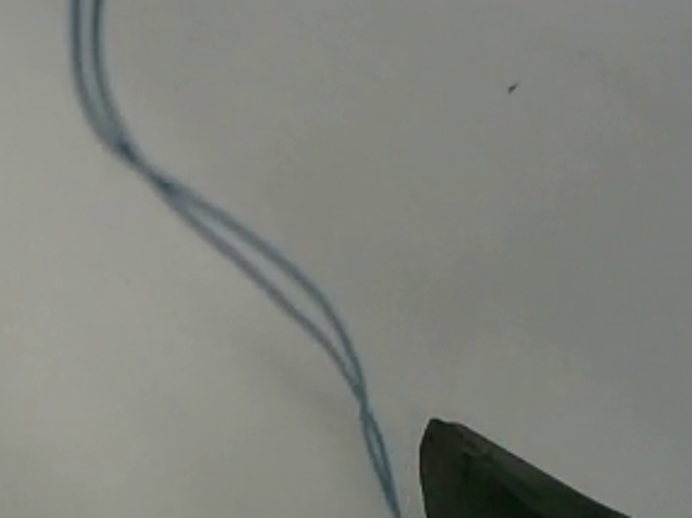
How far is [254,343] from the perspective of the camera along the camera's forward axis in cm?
25.9

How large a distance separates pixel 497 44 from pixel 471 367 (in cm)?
8.6

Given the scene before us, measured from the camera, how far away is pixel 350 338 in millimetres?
249

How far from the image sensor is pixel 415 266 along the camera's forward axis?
0.250 meters

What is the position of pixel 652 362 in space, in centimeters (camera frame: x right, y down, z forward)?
(6.6, 2.3, 22.2)

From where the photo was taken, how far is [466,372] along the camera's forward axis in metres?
0.236

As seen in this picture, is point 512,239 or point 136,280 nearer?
point 512,239

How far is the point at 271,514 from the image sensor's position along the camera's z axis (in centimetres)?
24.1

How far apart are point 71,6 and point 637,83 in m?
0.190

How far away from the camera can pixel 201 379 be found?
261mm

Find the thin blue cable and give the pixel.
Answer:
(239, 234)

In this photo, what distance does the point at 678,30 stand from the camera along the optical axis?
0.246 metres

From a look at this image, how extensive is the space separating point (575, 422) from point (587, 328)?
0.072 feet

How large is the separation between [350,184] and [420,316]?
0.143 feet

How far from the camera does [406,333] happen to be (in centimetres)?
24.4

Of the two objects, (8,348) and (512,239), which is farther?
(8,348)

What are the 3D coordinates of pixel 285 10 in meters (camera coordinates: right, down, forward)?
(-0.019, -0.074, 0.292)
